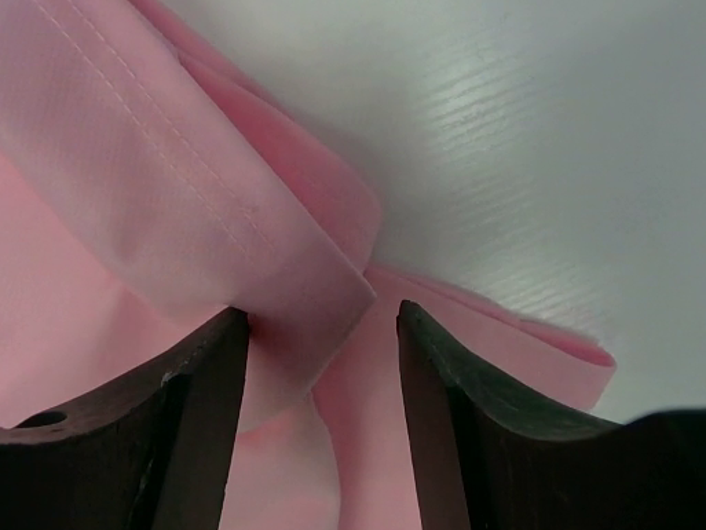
Q1. What distance is there between the pink t-shirt seen at <79, 119> and point <364, 33> (millimetres)? Number only.
A1. 84

Q2. Distance of the pink t-shirt seen at <79, 119> from camera < 300 millimetres?
A2. Yes.

Q3. What's the z-distance of point <364, 33> from the camera (millimetres)? Number only.
A3. 159

